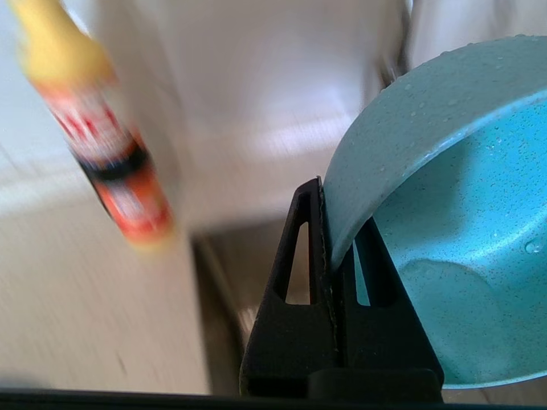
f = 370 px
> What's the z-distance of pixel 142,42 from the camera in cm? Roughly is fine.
Approx. 42 centimeters.
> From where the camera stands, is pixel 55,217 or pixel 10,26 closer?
Pixel 10,26.
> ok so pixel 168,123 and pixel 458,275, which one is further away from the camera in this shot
Pixel 168,123.
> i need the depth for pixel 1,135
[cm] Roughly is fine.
Approx. 46 centimeters.
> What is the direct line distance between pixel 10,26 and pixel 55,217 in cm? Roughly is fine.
Approx. 22 centimeters.
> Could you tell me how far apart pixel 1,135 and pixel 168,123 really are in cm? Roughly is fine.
Approx. 20 centimeters.
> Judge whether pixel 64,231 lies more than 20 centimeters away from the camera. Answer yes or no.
Yes.
